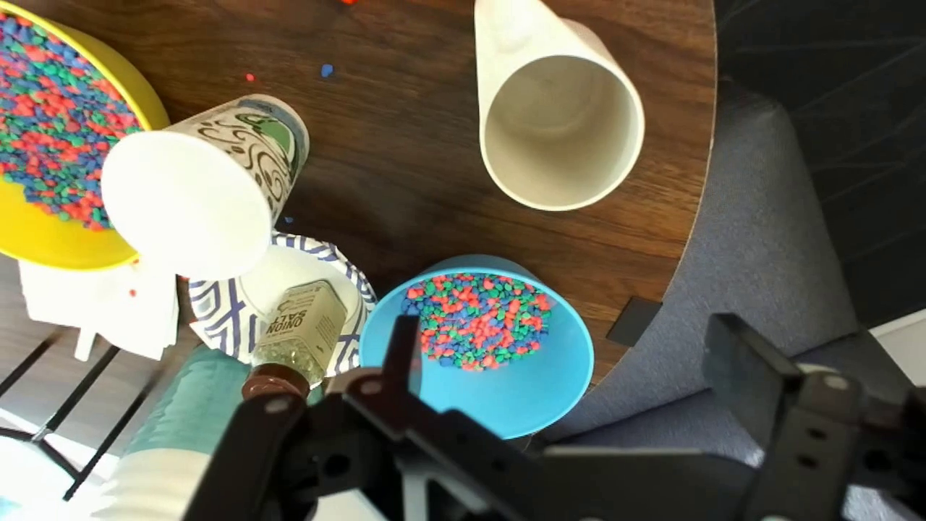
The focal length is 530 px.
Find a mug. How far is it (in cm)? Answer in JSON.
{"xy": [197, 179], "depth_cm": 26.8}
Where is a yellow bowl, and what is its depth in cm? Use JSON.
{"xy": [46, 241], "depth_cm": 37.5}
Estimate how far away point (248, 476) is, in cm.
8.6
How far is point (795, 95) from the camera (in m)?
1.281
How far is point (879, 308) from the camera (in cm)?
161.7
